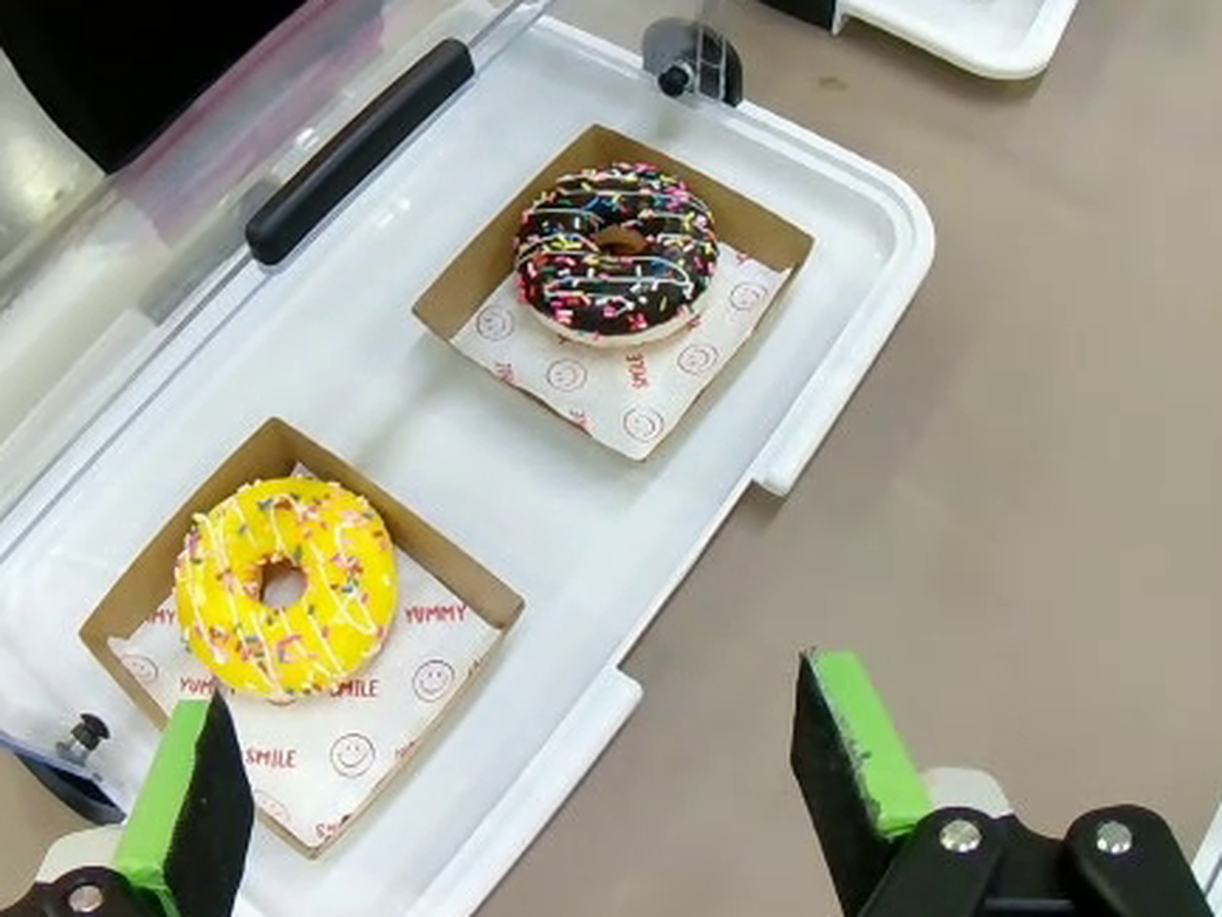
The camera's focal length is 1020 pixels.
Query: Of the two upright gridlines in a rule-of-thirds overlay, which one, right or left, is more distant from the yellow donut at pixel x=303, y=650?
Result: Right
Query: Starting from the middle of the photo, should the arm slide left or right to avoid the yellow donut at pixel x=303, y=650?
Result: Right
